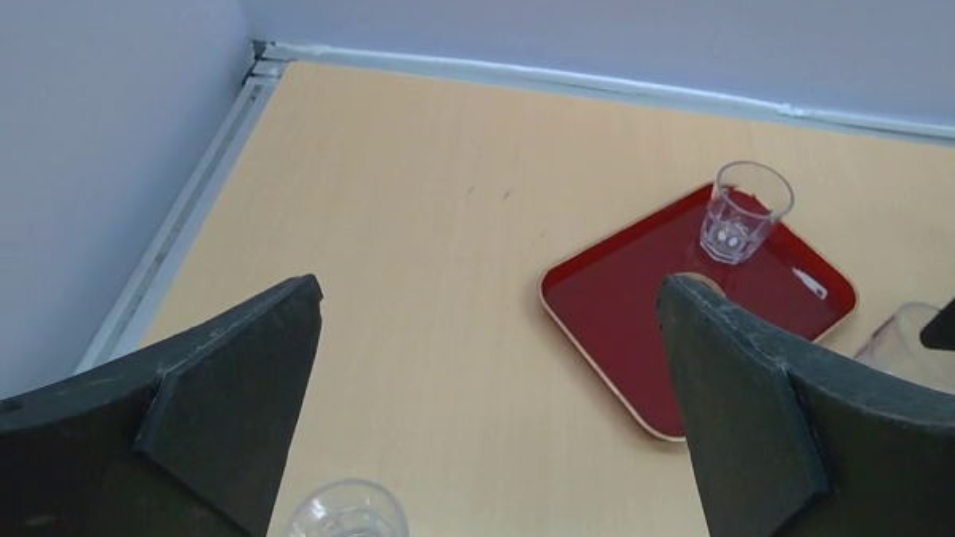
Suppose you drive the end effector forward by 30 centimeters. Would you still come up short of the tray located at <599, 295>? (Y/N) N
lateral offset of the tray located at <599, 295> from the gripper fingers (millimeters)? Right: 76 millimeters
